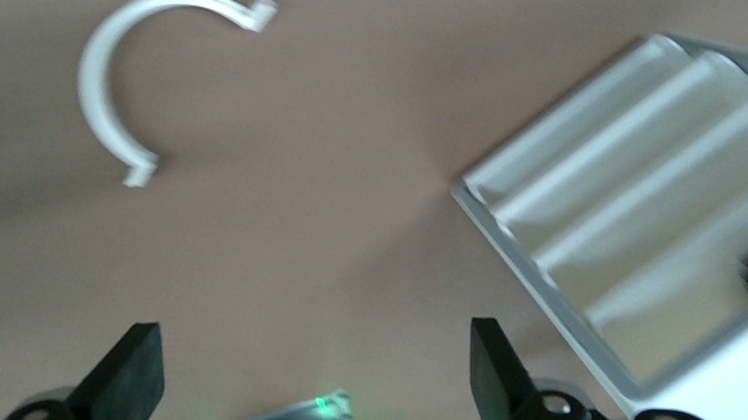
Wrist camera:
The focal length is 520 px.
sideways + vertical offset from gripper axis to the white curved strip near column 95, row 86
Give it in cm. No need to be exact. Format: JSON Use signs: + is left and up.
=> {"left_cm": 20, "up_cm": 8}
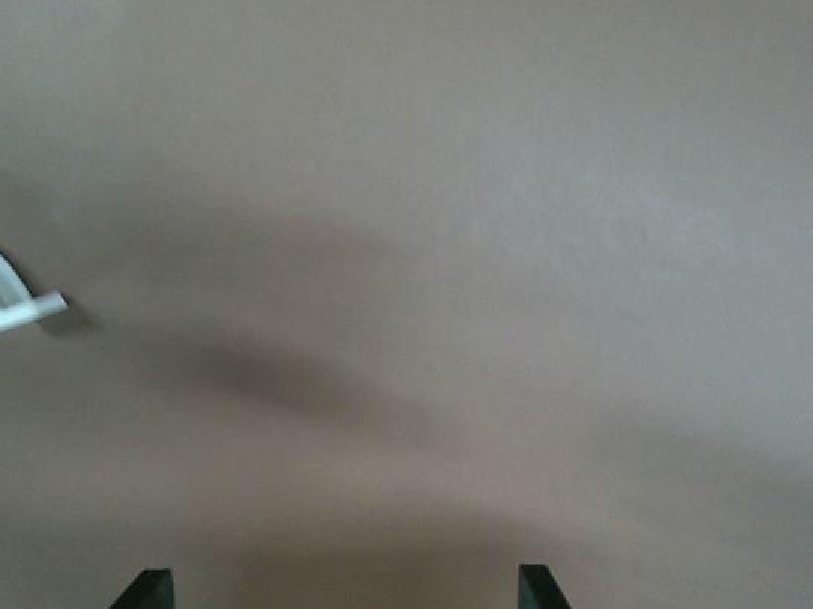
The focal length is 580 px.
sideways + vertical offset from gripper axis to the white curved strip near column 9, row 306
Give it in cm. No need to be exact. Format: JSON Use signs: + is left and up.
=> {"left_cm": 17, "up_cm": 8}
